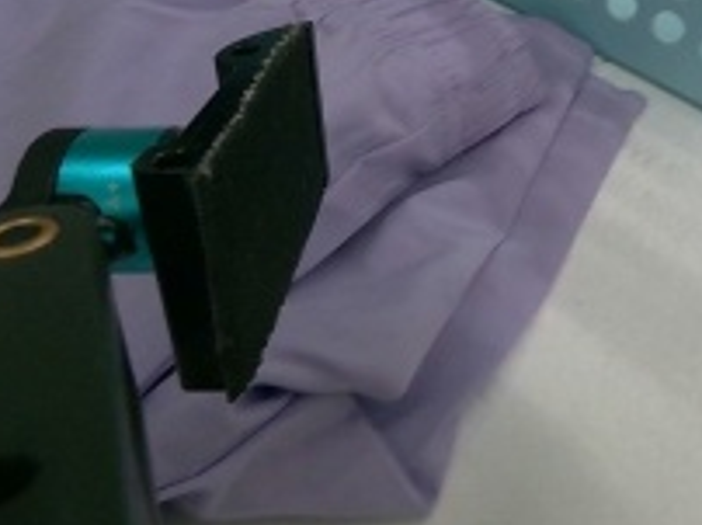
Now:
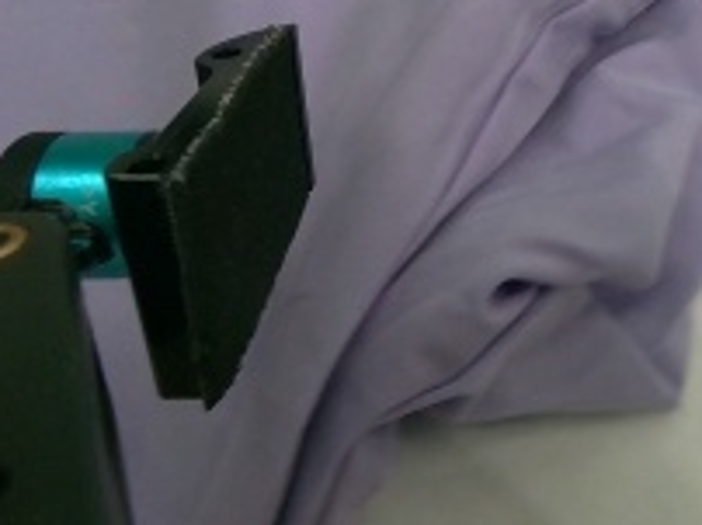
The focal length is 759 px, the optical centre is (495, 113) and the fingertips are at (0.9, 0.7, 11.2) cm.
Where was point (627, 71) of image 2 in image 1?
[436, 204]
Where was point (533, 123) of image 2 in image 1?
[333, 247]
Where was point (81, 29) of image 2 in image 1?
out of view
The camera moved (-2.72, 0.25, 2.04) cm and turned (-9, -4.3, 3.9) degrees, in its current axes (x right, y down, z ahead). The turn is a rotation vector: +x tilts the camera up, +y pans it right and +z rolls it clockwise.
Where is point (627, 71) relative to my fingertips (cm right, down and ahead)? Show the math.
Same point in image 1: (436, 204)
Lens distortion: small
Without the rotation = (436, 204) rotated by (9, 4.3, -3.9) degrees = (496, 86)
Parallax in x = 496 − 627 = -131 px
Pixels from centre = 496 − 495 = 1 px
Depth = (focal length × move right − pixels from centre × move ahead) / parallax = (759 × (-2.72) − 1 × 2.04) / (-131) = (-2064.48 − 2.04) / (-131) = -2066.52 / (-131) = 15.8 cm
Right of the camera = (x − centre x) × depth / focal length = (627 − 495) × 15.8 / 759 = 2.7 cm
Down from the camera = (y − centre y) × depth / focal length = (71 − 113) × 15.8 / 759 = -0.9 cm
From the fingertips = (right, down, depth) − fingertips = (2.7, -0.9, 15.8) − (0.9, 0.7, 11.2) = (1.8, -1.6, 4.6) cm
Between the fingers? no
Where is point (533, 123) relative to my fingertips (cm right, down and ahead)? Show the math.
Same point in image 1: (333, 247)
Lens distortion: small
Without the rotation = (333, 247) rotated by (9, 4.3, -3.9) degrees = (399, 134)
Parallax in x = 399 − 533 = -134 px
Pixels from centre = 399 − 495 = -96 px
Depth = (focal length × move right − pixels from centre × move ahead) / parallax = (759 × (-2.72) − (-96) × 2.04) / (-134) = (-2064.48 − (-195.84)) / (-134) = -1868.64 / (-134) = 13.9 cm
Right of the camera = (x − centre x) × depth / focal length = (533 − 495) × 13.9 / 759 = 0.7 cm
Down from the camera = (y − centre y) × depth / focal length = (123 − 113) × 13.9 / 759 = 0.2 cm
From the fingertips = (right, down, depth) − fingertips = (0.7, 0.2, 13.9) − (0.9, 0.7, 11.2) = (-0.2, -0.5, 2.7) cm
Between the fingers? no
